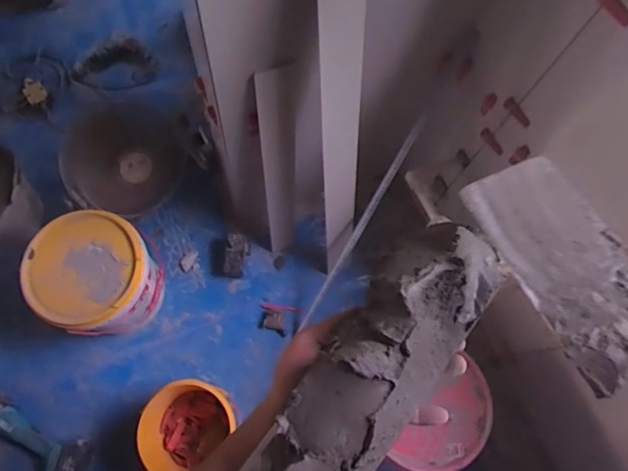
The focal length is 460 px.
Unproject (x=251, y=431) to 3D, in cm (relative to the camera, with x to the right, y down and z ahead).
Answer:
(-5.7, 17.9, 41.3)

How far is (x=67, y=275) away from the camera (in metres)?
1.126

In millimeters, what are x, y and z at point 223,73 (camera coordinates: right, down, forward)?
(-173, -307, 855)

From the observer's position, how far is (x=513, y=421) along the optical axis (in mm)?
1446

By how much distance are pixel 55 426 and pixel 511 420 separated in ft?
4.417

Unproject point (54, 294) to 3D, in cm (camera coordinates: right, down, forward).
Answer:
(-65.8, 14.9, 110.7)

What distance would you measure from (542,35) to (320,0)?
1.520 feet

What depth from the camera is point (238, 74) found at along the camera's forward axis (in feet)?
2.886

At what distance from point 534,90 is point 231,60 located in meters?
0.615

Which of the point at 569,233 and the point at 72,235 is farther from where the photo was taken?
the point at 72,235

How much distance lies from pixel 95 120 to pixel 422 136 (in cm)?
87.3

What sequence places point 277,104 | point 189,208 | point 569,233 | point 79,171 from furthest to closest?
point 189,208 → point 79,171 → point 277,104 → point 569,233

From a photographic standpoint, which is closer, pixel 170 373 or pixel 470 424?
pixel 470 424

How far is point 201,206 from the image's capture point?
1.570 m

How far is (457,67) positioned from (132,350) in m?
1.223

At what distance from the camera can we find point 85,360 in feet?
4.376

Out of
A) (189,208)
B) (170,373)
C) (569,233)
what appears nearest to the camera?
(569,233)

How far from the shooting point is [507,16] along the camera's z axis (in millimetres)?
952

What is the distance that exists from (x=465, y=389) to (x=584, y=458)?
1.975 ft

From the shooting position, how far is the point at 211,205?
1.591 metres

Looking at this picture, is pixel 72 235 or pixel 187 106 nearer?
pixel 72 235

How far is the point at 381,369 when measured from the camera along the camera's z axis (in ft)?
1.221

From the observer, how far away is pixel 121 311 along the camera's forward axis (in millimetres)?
1124
